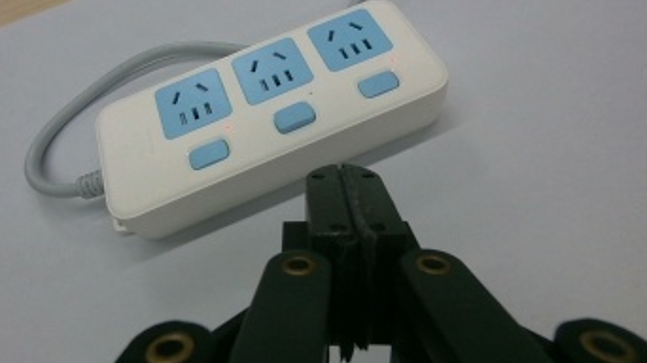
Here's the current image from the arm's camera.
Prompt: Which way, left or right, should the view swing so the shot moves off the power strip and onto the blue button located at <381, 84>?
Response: right

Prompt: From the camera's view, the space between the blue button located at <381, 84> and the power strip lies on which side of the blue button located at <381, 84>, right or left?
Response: left

